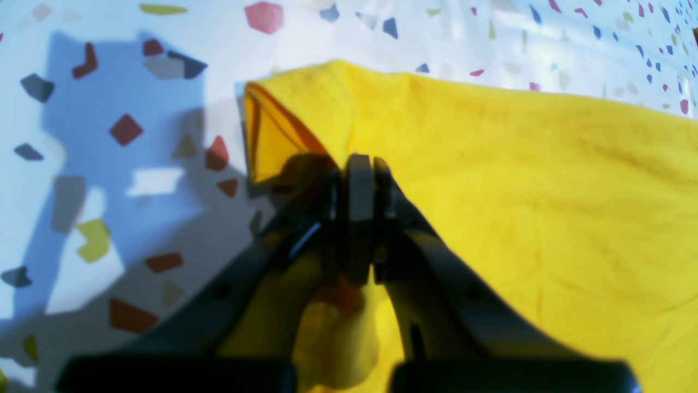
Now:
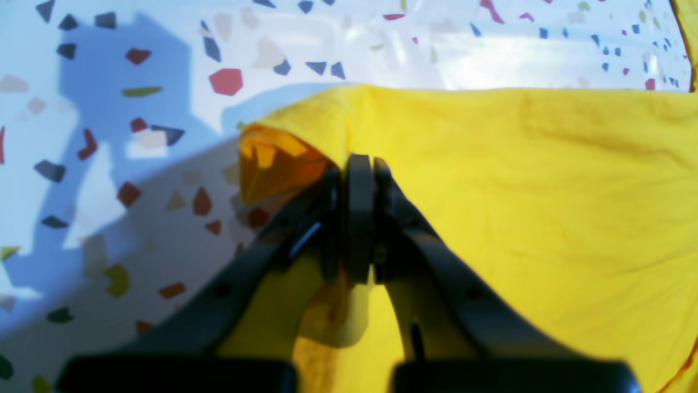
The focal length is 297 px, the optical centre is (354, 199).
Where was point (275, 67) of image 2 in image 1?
[321, 12]
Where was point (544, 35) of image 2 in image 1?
[598, 33]
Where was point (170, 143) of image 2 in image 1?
[188, 76]
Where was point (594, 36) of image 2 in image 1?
[639, 46]
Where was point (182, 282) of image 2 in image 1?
[179, 253]
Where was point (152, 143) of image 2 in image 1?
[166, 72]
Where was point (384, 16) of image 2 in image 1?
out of view
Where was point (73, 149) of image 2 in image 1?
[68, 64]
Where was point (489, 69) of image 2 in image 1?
[544, 58]
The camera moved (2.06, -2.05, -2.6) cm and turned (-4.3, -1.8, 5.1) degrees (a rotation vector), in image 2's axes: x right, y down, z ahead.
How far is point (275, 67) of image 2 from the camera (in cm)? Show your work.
Same point in image 1: (321, 12)
Lens distortion: small
Corrected for the turn = (321, 12) rotated by (4.3, 1.8, -5.1) degrees = (311, -16)
Shift in y = -16 - 67 = -83 px
Pixels from centre = -16 - 199 = -215 px
Depth = (focal length * move down - pixels from centre * move ahead) / shift = (297 * (-2.05) - (-215) * (-2.6)) / (-83) = (-608.85 - 559) / (-83) = -1167.85 / (-83) = 14.1 cm
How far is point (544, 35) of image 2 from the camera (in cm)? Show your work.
Same point in image 1: (598, 33)
Lens distortion: small
Corrected for the turn = (598, 33) rotated by (4.3, 1.8, -5.1) degrees = (609, -26)
Shift in x = 609 - 544 = 65 px
Pixels from centre = 609 - 354 = 255 px
Depth = (focal length * move right - pixels from centre * move ahead) / shift = (297 * 2.06 - 255 * (-2.6)) / 65 = (611.82 - (-663)) / 65 = 1274.82 / 65 = 19.6 cm
